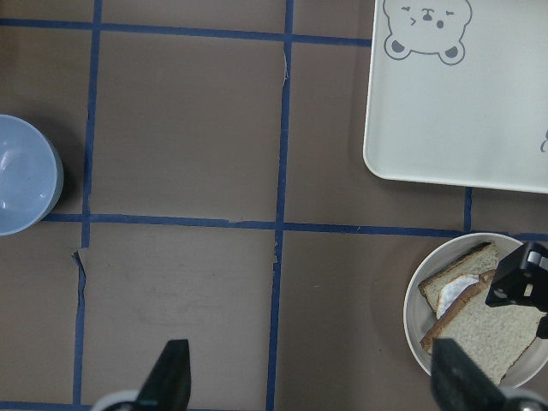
- If the robot moves its gripper to the left, does the gripper head away from the tray seen at 457,116? Write 1 for yes and 0 for no.
= 1
- If the gripper's fingertips can travel only 37 in, is the bread seen at 493,336 within reach? Write 1 for yes and 0 for no.
= 1
- gripper needs to line up with the plate seen at 419,317 — move left or right?
= right
- Answer down or up: on screen, which way is the tray seen at 457,116 from the plate seen at 419,317?
= up
- Would the fingertips end up beyond the tray seen at 457,116 if the gripper moved forward exactly 18 in? Write 1 for yes and 0 for no.
= 1
